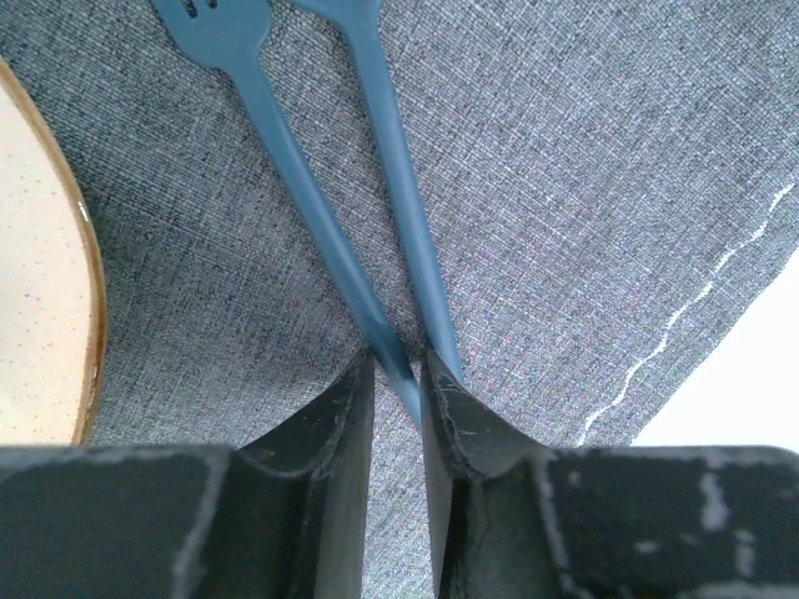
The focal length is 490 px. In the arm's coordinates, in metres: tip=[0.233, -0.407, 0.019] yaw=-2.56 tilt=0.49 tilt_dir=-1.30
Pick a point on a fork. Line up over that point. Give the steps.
Fork: pixel (220, 34)
Going straight down, the gripper lands at: (396, 361)
Error right in the image ≈ -0.038 m
Error up in the image ≈ 0.088 m
Image right, in the arm's axes = (cos(yaw), sin(yaw)) = (cos(-2.56), sin(-2.56)) = (-0.836, -0.549)
Image up, in the arm's axes = (-sin(yaw), cos(yaw)) = (0.549, -0.836)
Move = error right * image right + error up * image up = -0.038 * (-0.836, -0.549) + 0.088 * (0.549, -0.836) = (0.080, -0.053) m
Target = tip + move = (0.233, -0.407) + (0.080, -0.053) = (0.313, -0.460) m
Distance to move = sqrt(0.080^2 + (-0.053)^2) = 0.096 m
Lined up to begin with (within 0.02 m)? 0.096 >= 0.02, so no
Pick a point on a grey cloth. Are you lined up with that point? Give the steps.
Grey cloth: pixel (606, 146)
Going straight down, the gripper lands at: (396, 361)
Error right in the image ≈ 0.061 m
Error up in the image ≈ 0.062 m
Image right, in the arm's axes = (cos(yaw), sin(yaw)) = (cos(-2.56), sin(-2.56)) = (-0.836, -0.549)
Image up, in the arm's axes = (-sin(yaw), cos(yaw)) = (0.549, -0.836)
Move = error right * image right + error up * image up = 0.061 * (-0.836, -0.549) + 0.062 * (0.549, -0.836) = (-0.017, -0.085) m
Target = tip + move = (0.233, -0.407) + (-0.017, -0.085) = (0.216, -0.492) m
Distance to move = sqrt((-0.017)^2 + (-0.085)^2) = 0.087 m
Lined up (within 0.02 m)? 0.087 >= 0.02, so no
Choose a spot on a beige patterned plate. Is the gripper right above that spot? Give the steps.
Beige patterned plate: pixel (51, 267)
Going straight down, the gripper lands at: (396, 361)
Error right in the image ≈ -0.077 m
Error up in the image ≈ 0.042 m
Image right, in the arm's axes = (cos(yaw), sin(yaw)) = (cos(-2.56), sin(-2.56)) = (-0.836, -0.549)
Image up, in the arm's axes = (-sin(yaw), cos(yaw)) = (0.549, -0.836)
Move = error right * image right + error up * image up = -0.077 * (-0.836, -0.549) + 0.042 * (0.549, -0.836) = (0.087, 0.007) m
Target = tip + move = (0.233, -0.407) + (0.087, 0.007) = (0.320, -0.400) m
Distance to move = sqrt(0.087^2 + 0.007^2) = 0.087 m
Lined up (within 0.02 m)? 0.087 >= 0.02, so no
